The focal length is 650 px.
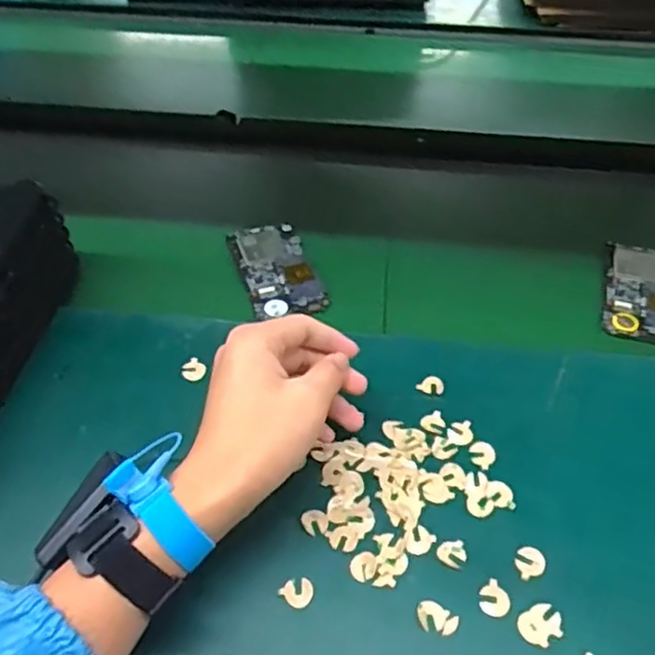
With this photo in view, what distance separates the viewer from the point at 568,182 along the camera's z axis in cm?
97.9

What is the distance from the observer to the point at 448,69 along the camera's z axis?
1103mm

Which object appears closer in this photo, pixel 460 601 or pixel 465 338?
pixel 460 601

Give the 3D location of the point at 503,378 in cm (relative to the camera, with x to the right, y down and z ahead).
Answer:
(13.9, 4.0, 51.4)

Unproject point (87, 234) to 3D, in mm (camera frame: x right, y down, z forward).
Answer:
(-237, -92, 643)

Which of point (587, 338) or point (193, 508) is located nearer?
point (193, 508)

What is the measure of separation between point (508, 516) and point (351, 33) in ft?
2.933

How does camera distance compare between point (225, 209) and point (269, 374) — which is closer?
point (269, 374)

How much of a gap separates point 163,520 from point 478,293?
36.8 centimetres

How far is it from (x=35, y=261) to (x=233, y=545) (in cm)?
28.1

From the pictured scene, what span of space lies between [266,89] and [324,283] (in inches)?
28.04

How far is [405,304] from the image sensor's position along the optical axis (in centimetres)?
59.0

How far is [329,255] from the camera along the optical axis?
2.060 feet

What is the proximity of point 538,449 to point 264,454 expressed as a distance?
0.213m

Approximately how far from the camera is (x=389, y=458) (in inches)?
18.00

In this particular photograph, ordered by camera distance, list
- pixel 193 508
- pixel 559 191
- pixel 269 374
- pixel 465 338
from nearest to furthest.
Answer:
1. pixel 193 508
2. pixel 269 374
3. pixel 465 338
4. pixel 559 191

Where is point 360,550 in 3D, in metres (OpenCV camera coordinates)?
(0.021, 0.142, 0.414)

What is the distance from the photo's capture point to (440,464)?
0.455m

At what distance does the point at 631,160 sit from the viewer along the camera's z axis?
3.093ft

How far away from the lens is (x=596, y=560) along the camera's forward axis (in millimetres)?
414

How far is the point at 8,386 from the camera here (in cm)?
51.0

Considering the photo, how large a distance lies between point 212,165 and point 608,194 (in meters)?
0.586

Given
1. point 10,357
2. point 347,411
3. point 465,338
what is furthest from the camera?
point 465,338
